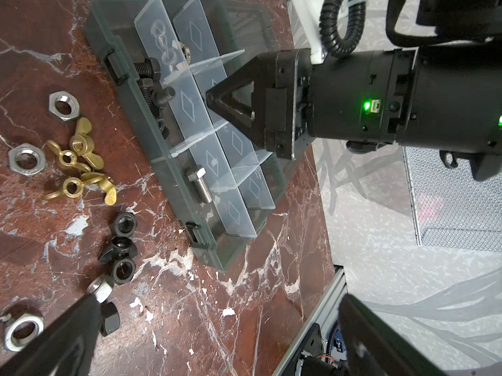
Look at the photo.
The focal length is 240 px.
Q1. The black nut at [109, 310] — left of the gripper or not? Yes or no?
A1. Yes.

Q2. Along the approach direction, how far must the gripper still advance to reach the black nut at [109, 310]? Round it. Tell me briefly.
A2. About 3 inches, forward only.

